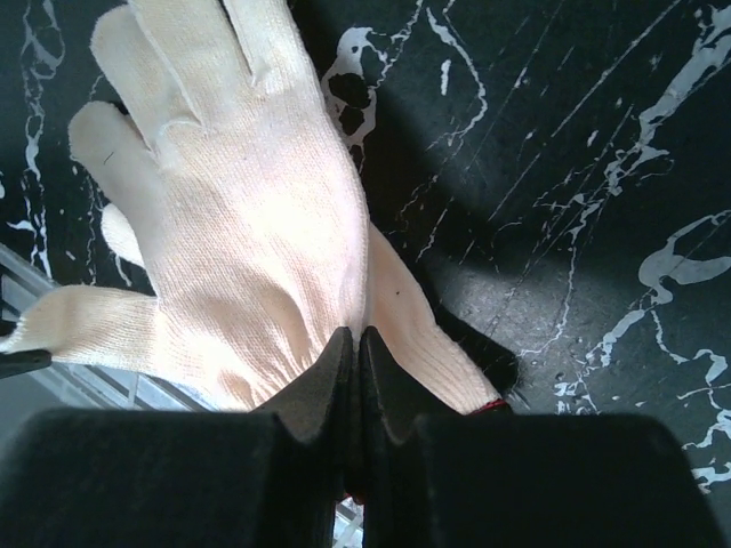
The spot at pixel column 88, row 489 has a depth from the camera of 29mm.
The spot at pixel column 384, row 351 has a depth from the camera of 116mm.
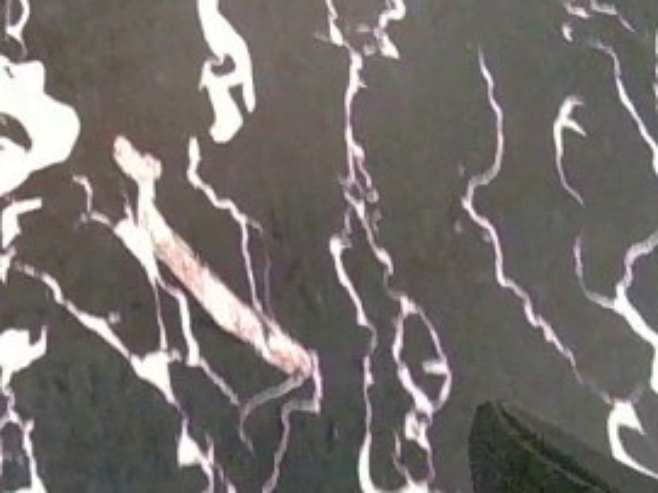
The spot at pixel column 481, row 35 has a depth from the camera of 252mm.
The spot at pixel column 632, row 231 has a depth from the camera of 233mm.
